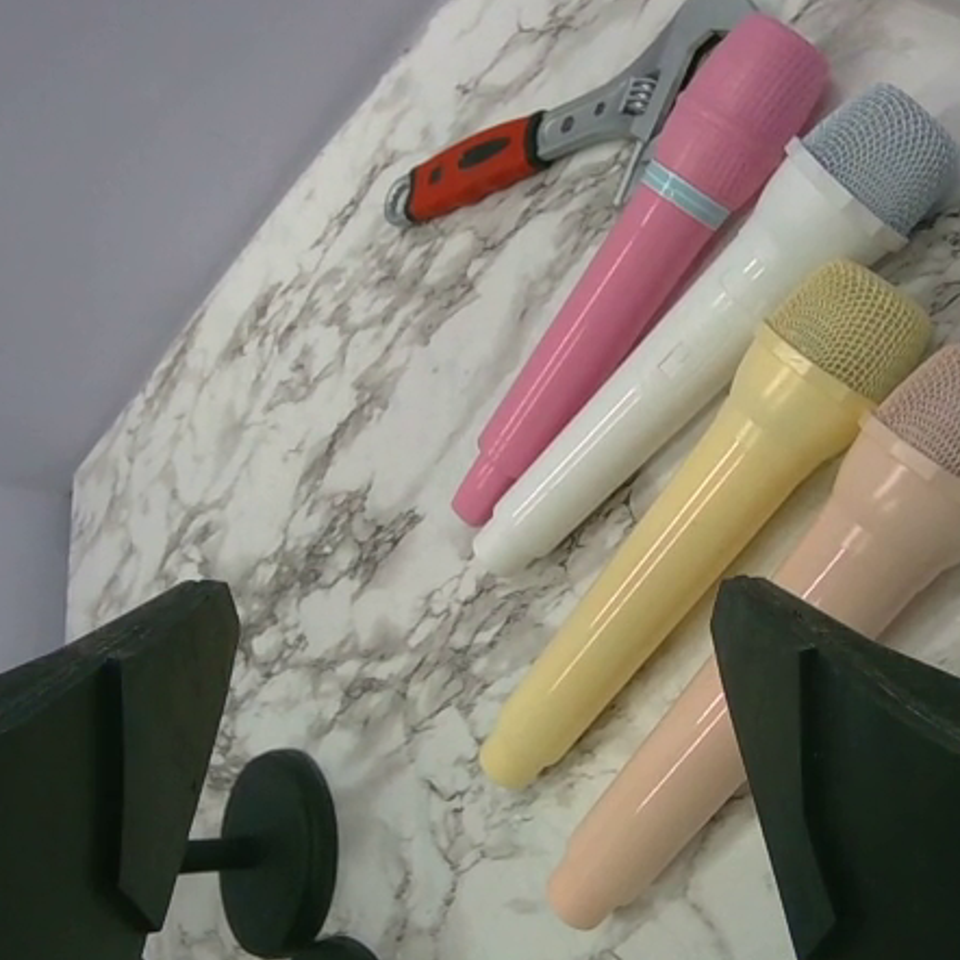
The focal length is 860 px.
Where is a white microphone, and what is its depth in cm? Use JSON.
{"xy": [845, 196], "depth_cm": 25.7}
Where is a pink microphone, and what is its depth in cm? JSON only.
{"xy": [943, 468], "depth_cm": 21.9}
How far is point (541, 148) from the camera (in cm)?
42.3
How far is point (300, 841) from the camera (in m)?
0.449
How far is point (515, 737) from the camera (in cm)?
33.2
